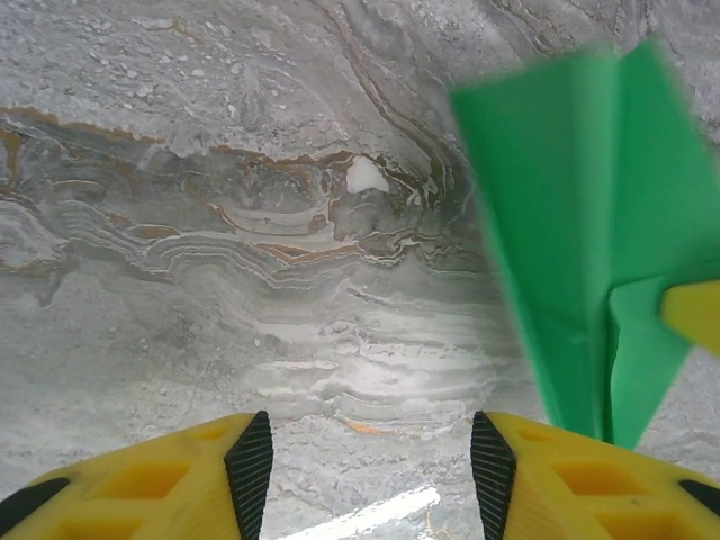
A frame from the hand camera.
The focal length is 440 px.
- in-plane offset from the tool axis to the paper plane at pixel [574, 215] (mm): right 83 / up 15
